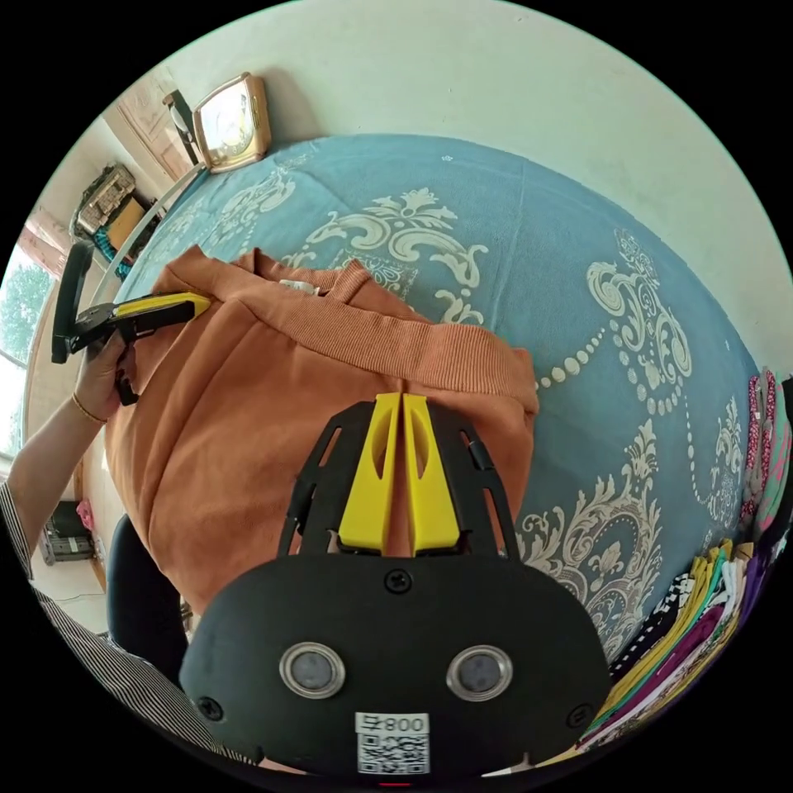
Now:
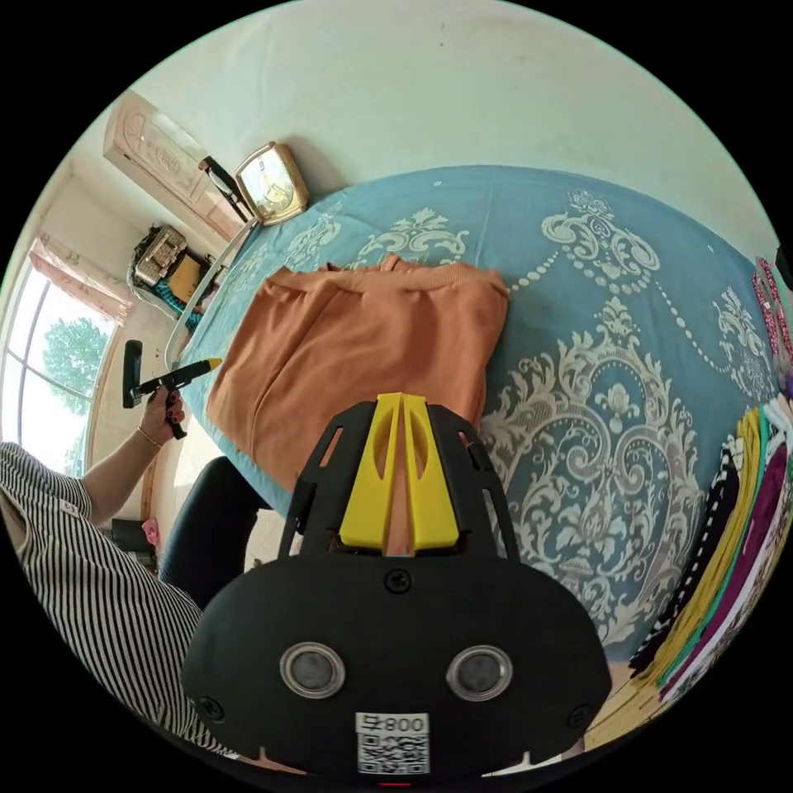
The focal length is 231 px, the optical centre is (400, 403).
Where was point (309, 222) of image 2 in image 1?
[259, 176]
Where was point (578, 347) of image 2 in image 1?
[598, 500]
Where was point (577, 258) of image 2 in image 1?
[624, 345]
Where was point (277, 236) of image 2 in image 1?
[219, 189]
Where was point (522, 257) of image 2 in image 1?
[560, 324]
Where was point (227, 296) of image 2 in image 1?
[146, 265]
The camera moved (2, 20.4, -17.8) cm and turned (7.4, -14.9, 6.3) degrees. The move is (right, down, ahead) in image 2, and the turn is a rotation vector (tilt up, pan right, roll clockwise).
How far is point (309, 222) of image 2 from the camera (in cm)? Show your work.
Same point in image 1: (259, 176)
Lens distortion: too large to triangulate
Depth by eye ~ 83.4 cm
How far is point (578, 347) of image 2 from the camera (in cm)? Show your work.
Same point in image 1: (598, 500)
Lens distortion: too large to triangulate
Depth by eye ~ 30.5 cm
